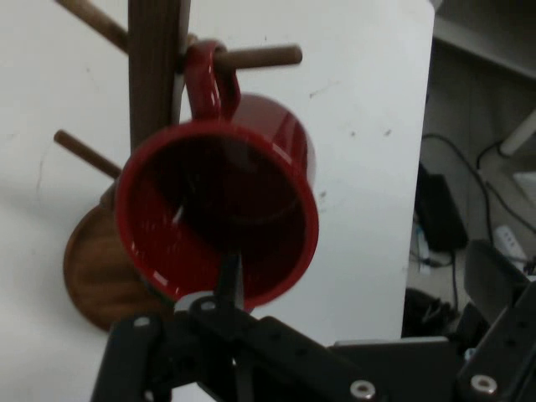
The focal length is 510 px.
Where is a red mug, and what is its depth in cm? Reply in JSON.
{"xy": [216, 186], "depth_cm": 30.2}
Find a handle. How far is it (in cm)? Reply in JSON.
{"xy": [213, 90], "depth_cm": 23.6}
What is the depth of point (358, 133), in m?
0.609
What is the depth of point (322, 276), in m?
0.502
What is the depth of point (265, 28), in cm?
65.6
